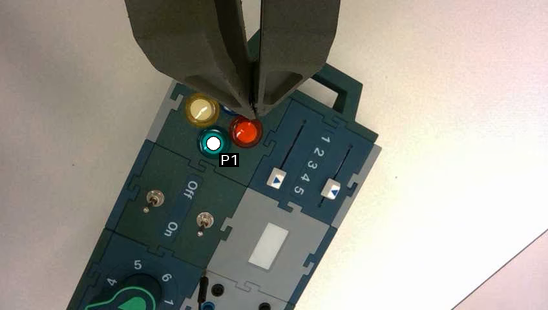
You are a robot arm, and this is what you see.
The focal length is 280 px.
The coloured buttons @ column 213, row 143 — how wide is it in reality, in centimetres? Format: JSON {"value_cm": 3.1}
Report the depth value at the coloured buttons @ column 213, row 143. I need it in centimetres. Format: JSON {"value_cm": 26.7}
